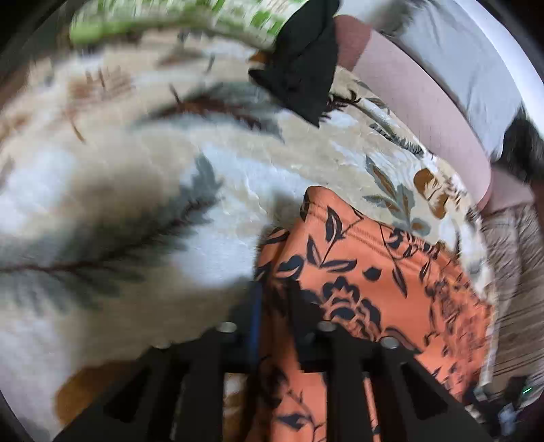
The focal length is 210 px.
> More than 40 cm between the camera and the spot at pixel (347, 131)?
No
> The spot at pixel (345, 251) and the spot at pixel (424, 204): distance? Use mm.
282 mm
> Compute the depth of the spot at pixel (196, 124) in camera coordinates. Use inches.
5.7 in
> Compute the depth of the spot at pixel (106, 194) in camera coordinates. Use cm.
10.3 cm
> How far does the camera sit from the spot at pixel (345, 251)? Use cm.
14.2 cm
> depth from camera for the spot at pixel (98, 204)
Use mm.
99 mm
